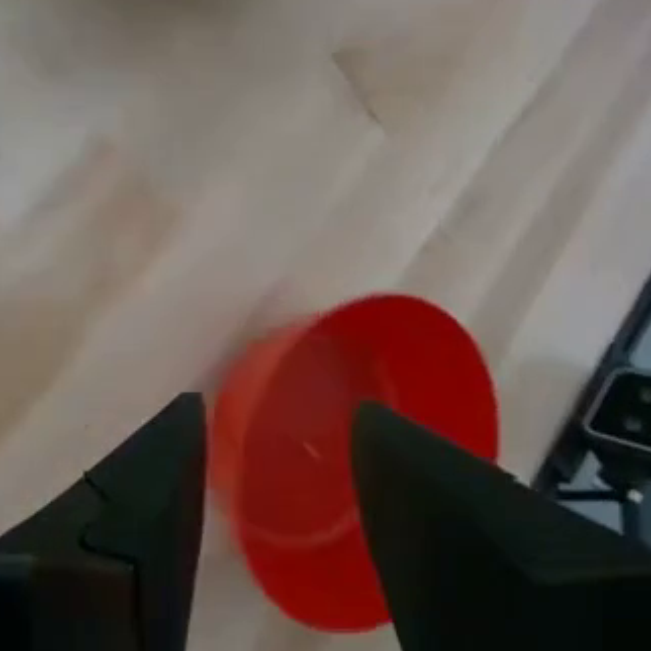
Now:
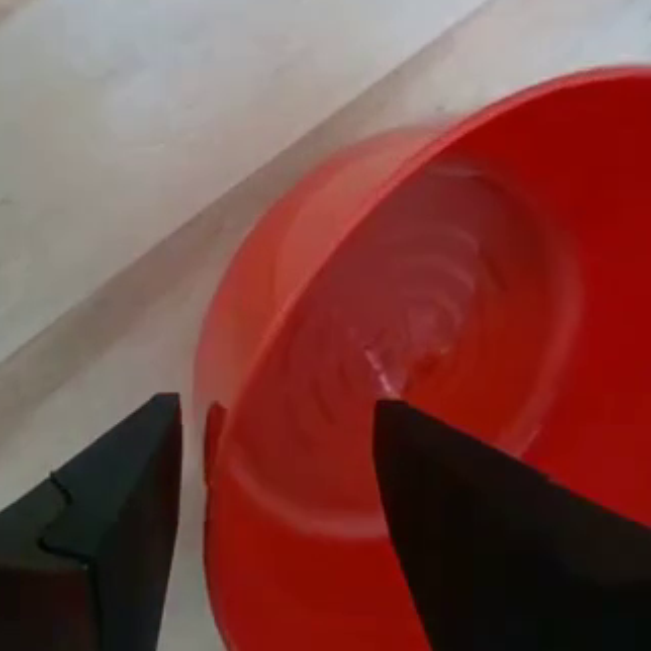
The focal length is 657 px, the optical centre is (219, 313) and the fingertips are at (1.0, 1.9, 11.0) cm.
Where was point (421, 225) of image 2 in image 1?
[308, 375]
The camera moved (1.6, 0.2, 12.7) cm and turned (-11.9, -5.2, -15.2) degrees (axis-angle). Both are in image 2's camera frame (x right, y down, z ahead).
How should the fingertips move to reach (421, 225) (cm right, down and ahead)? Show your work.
Same point in image 1: (308, 375)
Lens distortion: small
With the camera's turn undone = (308, 375) rotated by (11.9, 5.2, 15.2) degrees = (367, 269)
Disparity in x = 367 - 421 = -54 px
Pixels from centre = 367 - 219 = 148 px
Depth = (focal length * move right - pixels from centre * move ahead) / disparity = (657 * 1.6 - 148 * 12.7) / (-54) = (1051.2 - 1879.6) / (-54) = -828.4 / (-54) = 15.3 cm
Right of the camera = (x - centre x) * depth / focal length = (421 - 219) * 15.3 / 657 = 4.7 cm
Down from the camera = (y - centre y) * depth / focal length = (225 - 313) * 15.3 / 657 = -2.0 cm
Offset = (right, down, depth) - fingertips = (4.7, -2.0, 15.3) - (1.0, 1.9, 11.0) = (3.7, -3.9, 4.3) cm
Between the fingers? no
